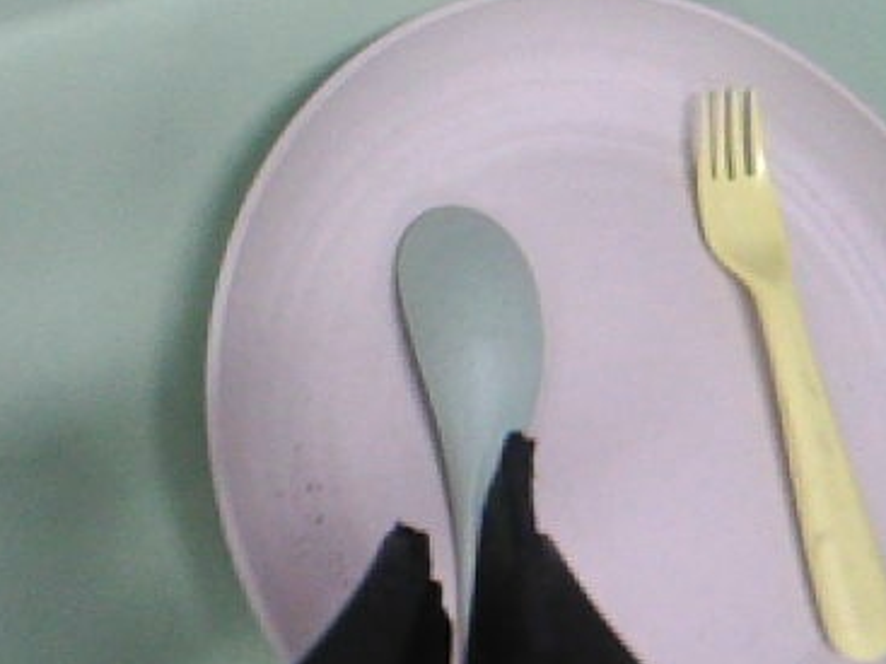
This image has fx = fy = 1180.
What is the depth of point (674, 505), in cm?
30.5
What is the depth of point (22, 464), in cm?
24.7
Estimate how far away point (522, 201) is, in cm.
30.6
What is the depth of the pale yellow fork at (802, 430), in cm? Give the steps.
Actual span ≈ 15.7 cm
Endpoints: (710, 92), (865, 660)
Span in pixels = √((865 − 710)² + (660 − 92)²) = 589 px
Depth = focal length × actual span / span in pixels = 1180 × 15.7 / 589 = 31.5 cm
